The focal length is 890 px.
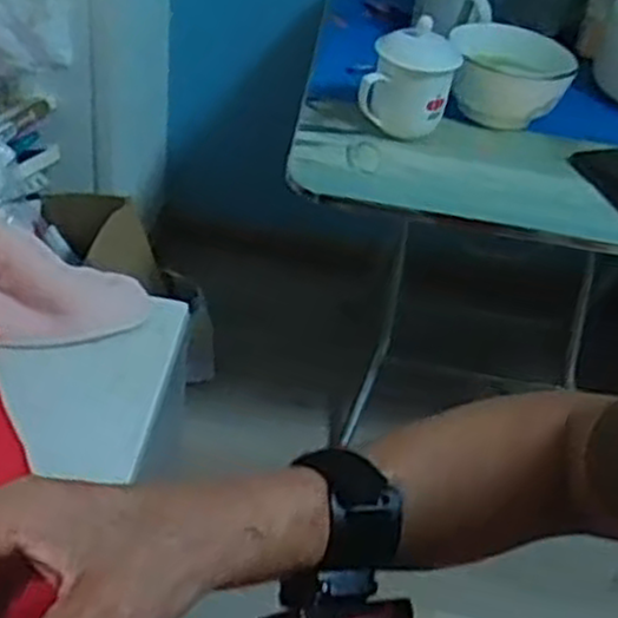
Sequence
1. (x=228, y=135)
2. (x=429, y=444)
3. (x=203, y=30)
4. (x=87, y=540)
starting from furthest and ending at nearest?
(x=228, y=135) > (x=203, y=30) > (x=429, y=444) > (x=87, y=540)

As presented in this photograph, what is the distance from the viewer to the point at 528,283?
4.443ft

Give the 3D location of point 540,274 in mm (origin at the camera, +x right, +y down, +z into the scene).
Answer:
(346, -52, 1320)

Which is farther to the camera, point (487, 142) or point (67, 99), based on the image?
point (67, 99)

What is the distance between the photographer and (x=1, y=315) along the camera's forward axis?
77.6 centimetres

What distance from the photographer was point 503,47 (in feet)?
3.393

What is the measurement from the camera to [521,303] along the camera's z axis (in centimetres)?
139.6

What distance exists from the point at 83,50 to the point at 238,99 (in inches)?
17.39

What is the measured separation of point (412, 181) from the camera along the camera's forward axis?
0.902m

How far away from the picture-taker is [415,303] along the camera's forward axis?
123.5 cm

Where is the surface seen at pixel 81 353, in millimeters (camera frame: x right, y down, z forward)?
(-194, 38, 766)

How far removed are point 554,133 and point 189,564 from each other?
2.750ft

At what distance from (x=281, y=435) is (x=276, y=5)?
0.653 m

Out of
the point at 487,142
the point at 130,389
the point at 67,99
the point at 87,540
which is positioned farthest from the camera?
the point at 67,99

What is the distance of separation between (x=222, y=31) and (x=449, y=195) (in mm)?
681

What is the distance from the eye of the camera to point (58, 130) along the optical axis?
1.199 meters

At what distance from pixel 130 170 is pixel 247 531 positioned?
1.304m

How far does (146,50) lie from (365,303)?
22.97 inches

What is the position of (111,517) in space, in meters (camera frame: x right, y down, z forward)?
(-0.072, 0.076, 0.330)

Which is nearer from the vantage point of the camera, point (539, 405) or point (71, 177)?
point (539, 405)

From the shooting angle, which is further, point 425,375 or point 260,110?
point 260,110

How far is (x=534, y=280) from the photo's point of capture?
1.338m

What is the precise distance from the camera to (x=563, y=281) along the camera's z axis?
133.6cm
